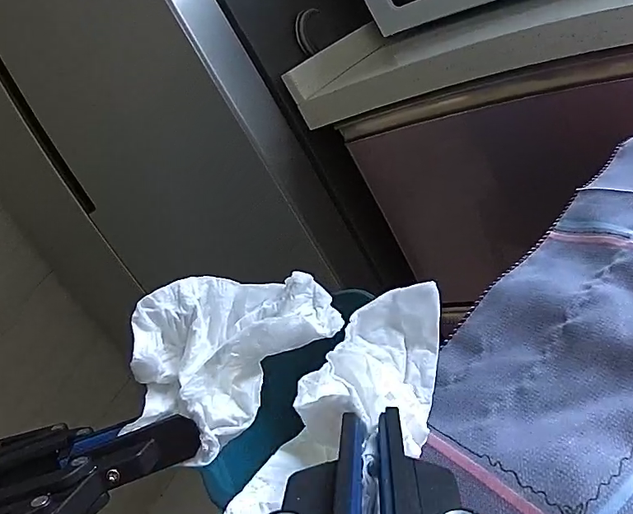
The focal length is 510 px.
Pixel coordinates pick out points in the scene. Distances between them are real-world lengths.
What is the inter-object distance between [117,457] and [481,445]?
151 mm

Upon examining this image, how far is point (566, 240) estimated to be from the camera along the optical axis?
0.913 feet

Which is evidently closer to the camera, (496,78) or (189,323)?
(189,323)

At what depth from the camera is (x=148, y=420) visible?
197mm

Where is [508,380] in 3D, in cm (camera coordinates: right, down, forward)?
(9.1, 5.8, 22.3)

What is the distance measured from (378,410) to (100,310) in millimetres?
1350

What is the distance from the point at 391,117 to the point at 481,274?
26.3cm

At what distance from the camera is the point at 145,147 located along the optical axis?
0.74m

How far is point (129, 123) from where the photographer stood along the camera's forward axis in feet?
2.39

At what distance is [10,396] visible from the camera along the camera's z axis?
1.20m

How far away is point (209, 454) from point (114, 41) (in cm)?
62.9

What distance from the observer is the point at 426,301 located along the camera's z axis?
0.16m

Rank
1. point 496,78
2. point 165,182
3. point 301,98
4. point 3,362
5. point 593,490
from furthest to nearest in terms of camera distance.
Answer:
point 3,362, point 165,182, point 301,98, point 496,78, point 593,490

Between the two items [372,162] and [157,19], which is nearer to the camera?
[157,19]

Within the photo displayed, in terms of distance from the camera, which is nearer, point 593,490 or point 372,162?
point 593,490

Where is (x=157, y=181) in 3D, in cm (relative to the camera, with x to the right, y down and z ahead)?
(-25.6, -12.4, 78.5)

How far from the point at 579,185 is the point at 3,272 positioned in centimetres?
139.1

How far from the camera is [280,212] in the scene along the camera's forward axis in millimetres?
688

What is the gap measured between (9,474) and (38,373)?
1.29m

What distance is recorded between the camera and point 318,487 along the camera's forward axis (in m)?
0.09

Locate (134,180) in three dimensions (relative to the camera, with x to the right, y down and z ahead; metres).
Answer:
(-0.310, -0.133, 0.819)

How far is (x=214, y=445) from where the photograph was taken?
0.633 ft

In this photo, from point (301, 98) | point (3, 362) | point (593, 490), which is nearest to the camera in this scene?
point (593, 490)
